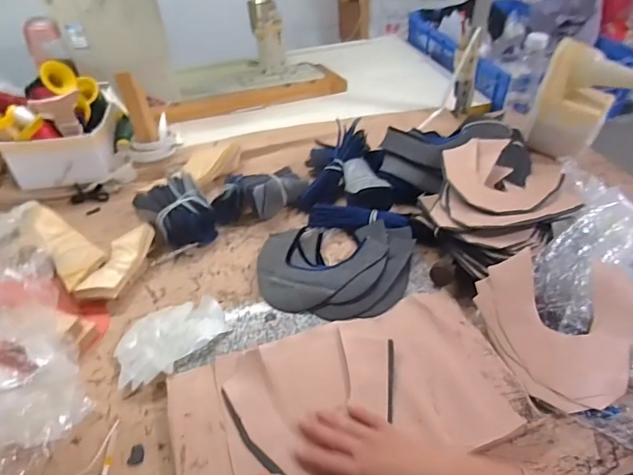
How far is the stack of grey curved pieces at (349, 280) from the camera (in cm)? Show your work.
Edges: (257, 281), (411, 265)
Physical size: about 23.9 cm
Size in pixels = sqrt((411 - 257)^2 + (281 - 265)^2) = 155 px
Focal length: about 440 px
Distance = focal length * physical size / size in pixels = 440 * 23.9 / 155 = 67.8 cm
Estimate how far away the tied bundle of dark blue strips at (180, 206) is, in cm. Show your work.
Edges: (171, 177), (205, 245)
Physical size: about 13.0 cm
Size in pixels = sqrt((205 - 171)^2 + (245 - 177)^2) = 76 px
Distance = focal length * physical size / size in pixels = 440 * 13.0 / 76 = 75.3 cm
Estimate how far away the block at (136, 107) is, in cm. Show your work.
Edges: (125, 72), (151, 142)
Physical size: about 14.4 cm
Size in pixels = sqrt((151 - 125)^2 + (142 - 72)^2) = 75 px
Distance = focal length * physical size / size in pixels = 440 * 14.4 / 75 = 84.5 cm
